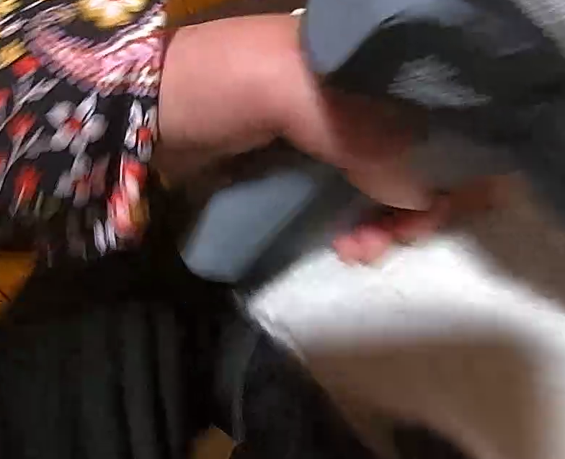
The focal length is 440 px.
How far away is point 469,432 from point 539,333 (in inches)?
1.61

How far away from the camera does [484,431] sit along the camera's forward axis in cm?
10.6

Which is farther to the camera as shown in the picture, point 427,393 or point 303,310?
point 303,310

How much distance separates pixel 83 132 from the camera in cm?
13.3

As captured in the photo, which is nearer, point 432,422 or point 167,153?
point 432,422

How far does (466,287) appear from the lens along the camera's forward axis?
145 millimetres

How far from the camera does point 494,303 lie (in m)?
0.136

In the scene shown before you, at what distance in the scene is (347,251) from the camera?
161 millimetres

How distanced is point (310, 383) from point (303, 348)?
1.4cm

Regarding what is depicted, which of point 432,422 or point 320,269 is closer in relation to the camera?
point 432,422

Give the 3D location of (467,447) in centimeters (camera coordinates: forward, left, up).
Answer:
(10.4, -5.0, -6.0)

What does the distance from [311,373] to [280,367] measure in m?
0.012

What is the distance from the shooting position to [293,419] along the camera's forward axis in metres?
0.100

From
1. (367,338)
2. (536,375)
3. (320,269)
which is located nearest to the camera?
(536,375)

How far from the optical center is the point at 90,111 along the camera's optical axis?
130 millimetres

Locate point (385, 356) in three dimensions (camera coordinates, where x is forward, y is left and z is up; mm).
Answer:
(136, -33, -40)

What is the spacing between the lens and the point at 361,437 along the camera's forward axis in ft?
0.387

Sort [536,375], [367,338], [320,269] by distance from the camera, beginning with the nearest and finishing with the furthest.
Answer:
[536,375], [367,338], [320,269]

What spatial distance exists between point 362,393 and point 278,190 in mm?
70

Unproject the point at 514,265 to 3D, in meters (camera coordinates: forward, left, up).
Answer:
(0.145, -0.083, -0.011)

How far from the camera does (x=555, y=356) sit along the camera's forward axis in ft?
0.375
